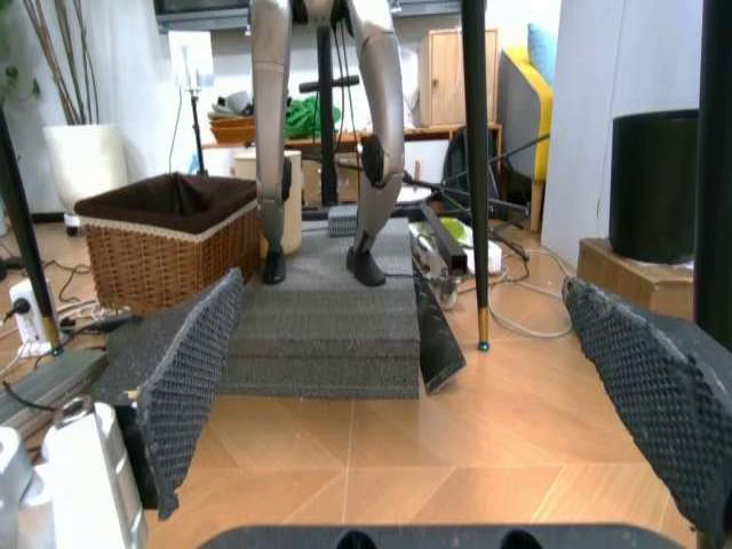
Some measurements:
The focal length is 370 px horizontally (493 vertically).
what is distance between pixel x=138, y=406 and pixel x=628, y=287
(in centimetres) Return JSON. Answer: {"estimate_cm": 99.2}
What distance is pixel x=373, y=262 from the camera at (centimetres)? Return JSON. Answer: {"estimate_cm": 112.0}
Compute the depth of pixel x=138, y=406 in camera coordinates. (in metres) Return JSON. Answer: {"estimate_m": 0.070}
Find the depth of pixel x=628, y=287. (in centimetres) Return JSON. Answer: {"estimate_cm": 82.8}
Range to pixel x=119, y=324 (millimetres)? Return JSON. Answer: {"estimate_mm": 1173}
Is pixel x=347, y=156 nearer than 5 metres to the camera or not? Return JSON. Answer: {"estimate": true}
